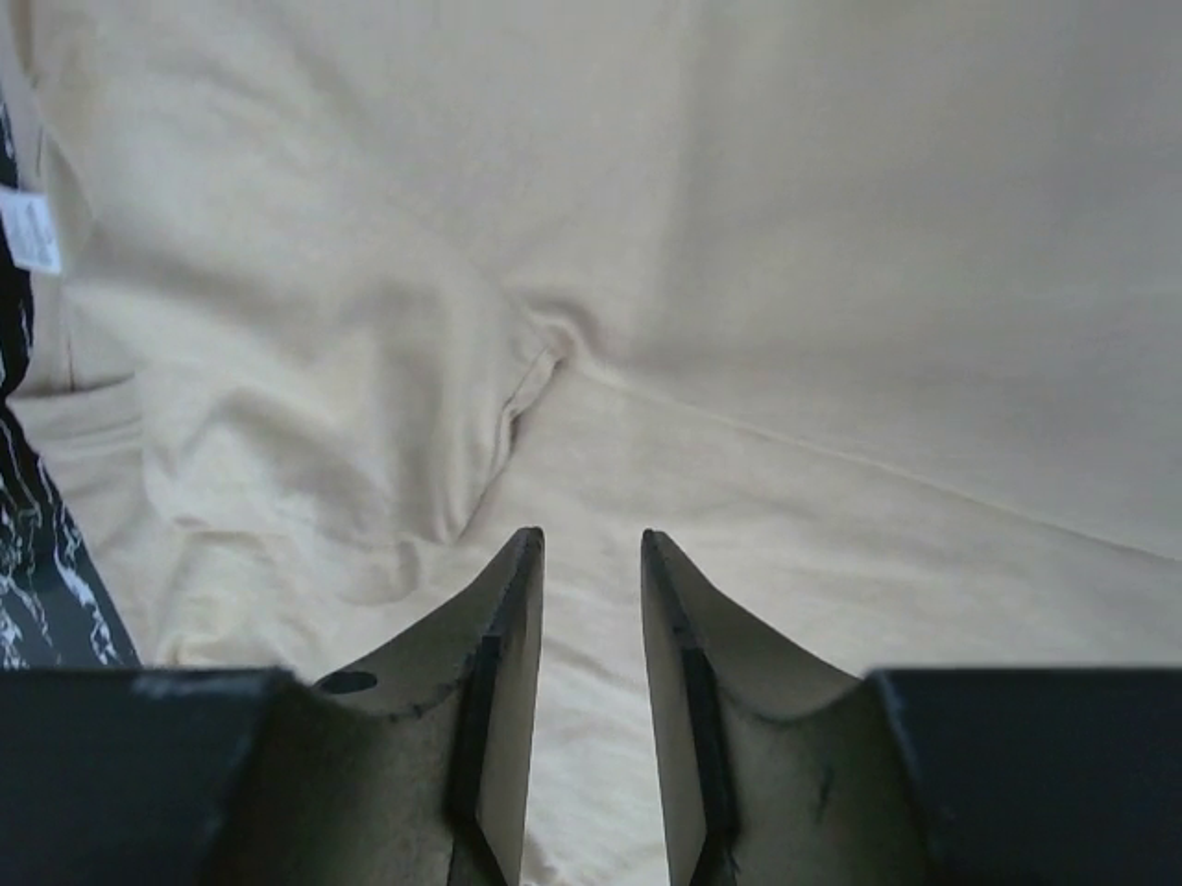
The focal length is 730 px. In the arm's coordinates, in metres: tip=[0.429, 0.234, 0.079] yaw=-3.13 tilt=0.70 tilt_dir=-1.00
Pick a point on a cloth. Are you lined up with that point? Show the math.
Cloth: pixel (739, 370)
Going straight down, the gripper lands at: (686, 458)
Gap right in the picture ≈ 0.014 m
Gap up in the picture ≈ 0.027 m
Picture right, in the arm's axes = (cos(yaw), sin(yaw)) = (cos(-3.13), sin(-3.13)) = (-1.000, -0.012)
Picture up, in the arm's axes = (-sin(yaw), cos(yaw)) = (0.012, -1.000)
Move = gap right · picture right + gap up · picture up = 0.014 · (-1.000, -0.012) + 0.027 · (0.012, -1.000) = (-0.014, -0.027) m
Goal = tip + move = (0.429, 0.234) + (-0.014, -0.027) = (0.415, 0.207) m
Distance to move = √((-0.014)² + (-0.027)²) = 0.030 m
Lined up (within 0.02 m)? 0.030 ≥ 0.02, so no
